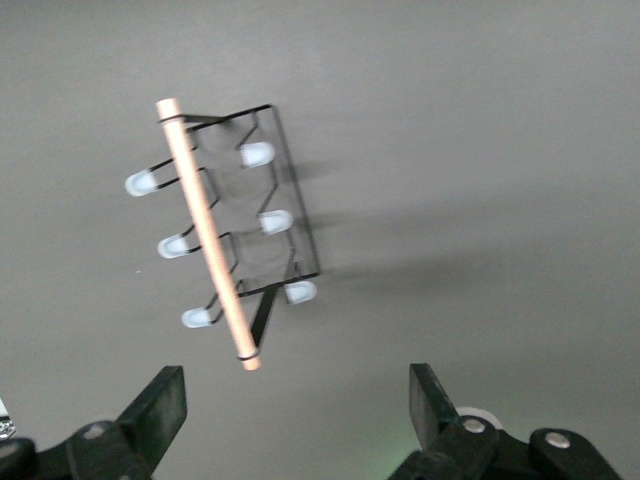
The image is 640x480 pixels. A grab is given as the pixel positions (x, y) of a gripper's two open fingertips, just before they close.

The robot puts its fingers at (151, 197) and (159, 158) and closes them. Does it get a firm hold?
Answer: Yes

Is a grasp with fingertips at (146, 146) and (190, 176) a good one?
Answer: No

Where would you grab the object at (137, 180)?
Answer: [[145, 159], [164, 199]]

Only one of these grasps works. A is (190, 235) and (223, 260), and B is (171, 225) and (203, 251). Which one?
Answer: B

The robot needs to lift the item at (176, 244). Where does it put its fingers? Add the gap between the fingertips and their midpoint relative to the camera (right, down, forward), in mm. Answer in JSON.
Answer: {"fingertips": [[178, 219], [192, 257]], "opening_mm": 41, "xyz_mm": [-137, -5, 386]}

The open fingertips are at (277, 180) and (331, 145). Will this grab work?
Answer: No

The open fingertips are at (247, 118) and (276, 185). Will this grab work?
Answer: Yes

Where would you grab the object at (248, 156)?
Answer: [[258, 130], [264, 174]]

